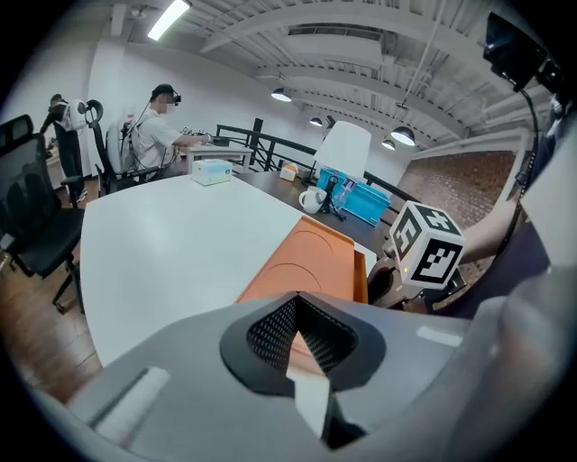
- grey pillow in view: NO
